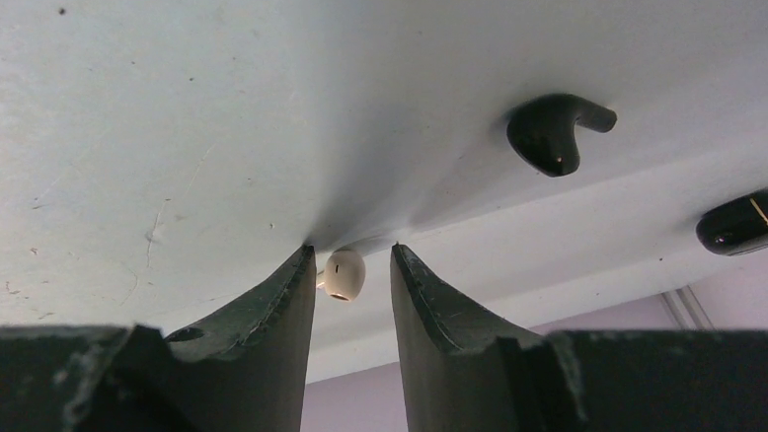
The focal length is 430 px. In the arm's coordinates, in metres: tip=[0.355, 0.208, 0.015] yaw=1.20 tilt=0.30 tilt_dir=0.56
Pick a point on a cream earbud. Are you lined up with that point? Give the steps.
Cream earbud: at (345, 271)
Where the gripper would land: (351, 248)
Gap right in the picture ≈ -0.004 m
Gap up in the picture ≈ -0.003 m
Picture right, in the arm's axes = (cos(yaw), sin(yaw)) = (cos(1.20), sin(1.20)) = (0.362, 0.932)
Picture up, in the arm's axes = (-sin(yaw), cos(yaw)) = (-0.932, 0.362)
Move = gap right * picture right + gap up * picture up = -0.004 * (0.362, 0.932) + (-0.003) * (-0.932, 0.362) = (0.001, -0.005) m
Goal = tip + move = (0.355, 0.208) + (0.001, -0.005) = (0.356, 0.203) m
Length of the move = sqrt(0.001^2 + (-0.005)^2) = 0.005 m
Lined up (within 0.02 m)? 0.005 < 0.02, so yes
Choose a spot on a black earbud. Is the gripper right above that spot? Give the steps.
Black earbud: at (545, 118)
Where the gripper would land: (351, 248)
Gap right in the picture ≈ 0.045 m
Gap up in the picture ≈ 0.065 m
Picture right, in the arm's axes = (cos(yaw), sin(yaw)) = (cos(1.20), sin(1.20)) = (0.362, 0.932)
Picture up, in the arm's axes = (-sin(yaw), cos(yaw)) = (-0.932, 0.362)
Move = gap right * picture right + gap up * picture up = 0.045 * (0.362, 0.932) + 0.065 * (-0.932, 0.362) = (-0.044, 0.065) m
Goal = tip + move = (0.355, 0.208) + (-0.044, 0.065) = (0.311, 0.273) m
Length of the move = sqrt((-0.044)^2 + 0.065^2) = 0.078 m
Lined up (within 0.02 m)? 0.078 >= 0.02, so no
